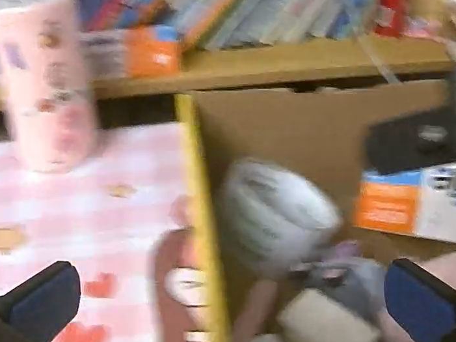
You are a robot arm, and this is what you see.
1. A list of the two items meant to run from left to right was accidentally written right to left. Which item heads that mistaken list, the pink sticker-covered cylinder at (35, 31) or the white tape roll at (273, 213)?
the white tape roll
2. To make the off-white block at (328, 337) as far from the camera as the pink sticker-covered cylinder at (35, 31), which way would the off-white block at (328, 337) need to move, toward the camera or away from the camera?
away from the camera
3. For the off-white block at (328, 337) and the pink sticker-covered cylinder at (35, 31) to be equally far from the camera by moving only the pink sticker-covered cylinder at (35, 31), should the pink sticker-covered cylinder at (35, 31) go toward the camera or away from the camera?
toward the camera
4. If the off-white block at (328, 337) and the pink sticker-covered cylinder at (35, 31) are sorted by x with reverse=False, which ends up last, the off-white block at (328, 337) or the pink sticker-covered cylinder at (35, 31)?
the off-white block
5. Calling sorted(objects, key=lambda o: o.y) on pixel coordinates with y pointing down, which is last, the off-white block at (328, 337) or the white tape roll at (273, 213)?
the off-white block
6. If the two vertical halves of the frame changed places, would the off-white block at (328, 337) be found to the left of the centre line?
yes
